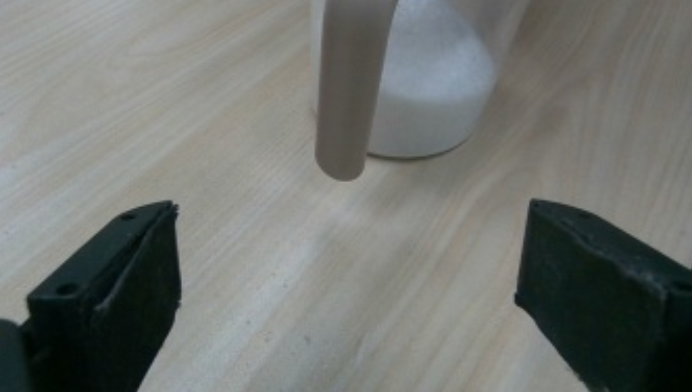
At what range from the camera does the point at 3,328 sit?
60 mm

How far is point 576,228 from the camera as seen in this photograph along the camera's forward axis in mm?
86

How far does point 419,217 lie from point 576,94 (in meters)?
0.115

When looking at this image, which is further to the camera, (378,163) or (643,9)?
(643,9)

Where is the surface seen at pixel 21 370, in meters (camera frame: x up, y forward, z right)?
(-0.021, 0.053, -0.040)

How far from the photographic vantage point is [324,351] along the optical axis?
142 mm

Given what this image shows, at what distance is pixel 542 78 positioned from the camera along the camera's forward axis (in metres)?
0.236

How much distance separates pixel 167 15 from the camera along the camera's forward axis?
0.253 m

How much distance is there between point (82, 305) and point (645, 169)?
21.7cm

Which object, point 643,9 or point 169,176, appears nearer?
point 169,176

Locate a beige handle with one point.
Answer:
[347, 67]

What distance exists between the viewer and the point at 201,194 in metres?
0.176

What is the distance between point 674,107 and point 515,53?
0.078 meters

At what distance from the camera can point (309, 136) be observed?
0.200 m

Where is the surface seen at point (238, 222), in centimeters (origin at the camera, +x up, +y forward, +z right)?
(-1.0, 17.0, -4.1)

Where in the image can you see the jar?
(430, 67)

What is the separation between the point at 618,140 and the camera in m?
0.210

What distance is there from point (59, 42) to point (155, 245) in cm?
21.2

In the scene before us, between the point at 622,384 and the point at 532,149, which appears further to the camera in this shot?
the point at 532,149
